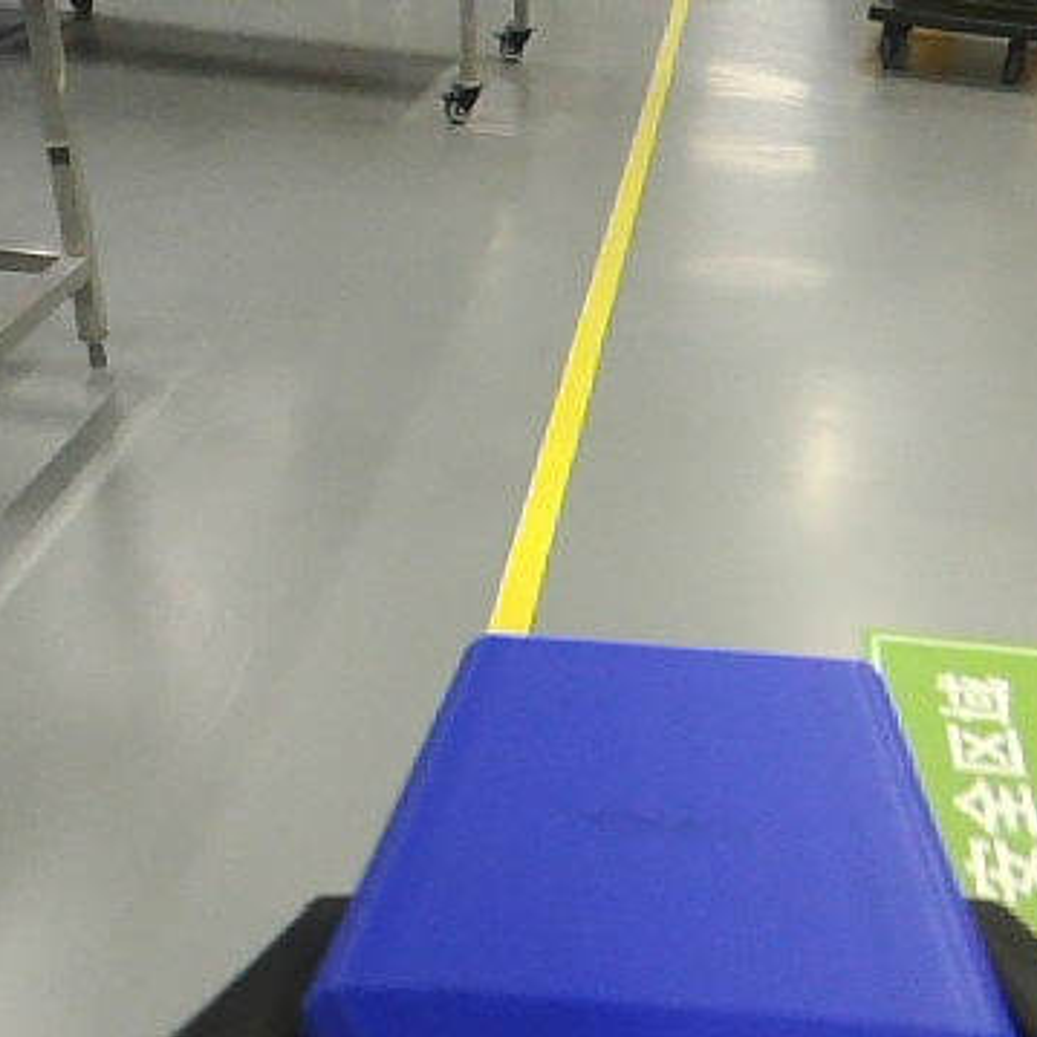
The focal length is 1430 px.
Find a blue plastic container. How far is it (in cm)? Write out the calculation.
Pixel: (660, 1024)
Edge pixels: (307, 1012), (1006, 1012)
Apparent span = 1006 − 307 = 699 px
Physical span ≈ 4.5 cm
Distance from the camera = focal length × physical span ÷ apparent span = 1430 × 4.5 ÷ 699 = 9.2 cm
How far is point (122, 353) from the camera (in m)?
2.52
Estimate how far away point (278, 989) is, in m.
0.10
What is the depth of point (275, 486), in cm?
218.4
